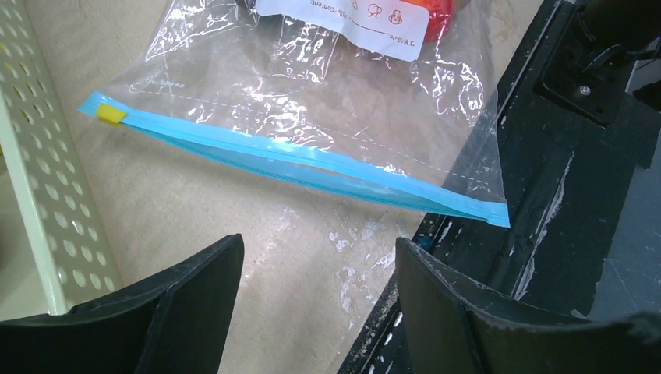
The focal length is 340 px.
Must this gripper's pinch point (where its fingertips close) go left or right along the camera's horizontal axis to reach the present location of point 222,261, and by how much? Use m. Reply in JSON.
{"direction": "left", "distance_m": 0.033}

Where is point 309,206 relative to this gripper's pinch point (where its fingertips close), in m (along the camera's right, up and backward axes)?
(-0.010, 0.012, -0.082)

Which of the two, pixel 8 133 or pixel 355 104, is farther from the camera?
pixel 355 104

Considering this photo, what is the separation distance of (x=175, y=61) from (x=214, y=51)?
2.7 cm

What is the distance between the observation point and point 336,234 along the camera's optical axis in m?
0.23

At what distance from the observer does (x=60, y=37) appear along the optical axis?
0.803 feet

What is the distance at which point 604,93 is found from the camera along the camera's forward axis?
0.29m

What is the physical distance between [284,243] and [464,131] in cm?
16.4

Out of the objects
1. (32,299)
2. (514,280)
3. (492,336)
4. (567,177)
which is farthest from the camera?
(567,177)

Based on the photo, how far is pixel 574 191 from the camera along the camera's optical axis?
257mm

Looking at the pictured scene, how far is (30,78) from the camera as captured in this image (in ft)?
0.63

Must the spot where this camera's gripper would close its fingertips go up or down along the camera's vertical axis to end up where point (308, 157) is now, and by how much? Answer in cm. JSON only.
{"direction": "up", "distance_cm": 4.2}

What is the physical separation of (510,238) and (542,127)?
0.11 meters

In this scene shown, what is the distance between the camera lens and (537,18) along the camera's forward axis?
328mm

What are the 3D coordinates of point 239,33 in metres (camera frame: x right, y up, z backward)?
(-0.069, 0.112, -0.242)

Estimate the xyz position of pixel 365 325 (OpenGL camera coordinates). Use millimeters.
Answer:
(20, -86, -211)

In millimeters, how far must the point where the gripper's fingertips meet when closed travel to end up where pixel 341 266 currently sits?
78

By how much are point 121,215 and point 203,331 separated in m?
0.15

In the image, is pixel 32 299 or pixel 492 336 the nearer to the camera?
pixel 492 336

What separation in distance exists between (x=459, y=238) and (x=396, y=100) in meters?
0.11

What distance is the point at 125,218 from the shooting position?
0.689 ft

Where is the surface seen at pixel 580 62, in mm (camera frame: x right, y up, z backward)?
(221, 113, -300)

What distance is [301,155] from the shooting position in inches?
7.47

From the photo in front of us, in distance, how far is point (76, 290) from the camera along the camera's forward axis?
13.4 cm

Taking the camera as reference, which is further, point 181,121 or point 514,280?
point 514,280

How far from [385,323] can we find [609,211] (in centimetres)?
19.6

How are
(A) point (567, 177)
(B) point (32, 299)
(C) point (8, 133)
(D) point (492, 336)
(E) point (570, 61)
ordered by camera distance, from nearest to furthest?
(D) point (492, 336), (C) point (8, 133), (B) point (32, 299), (A) point (567, 177), (E) point (570, 61)
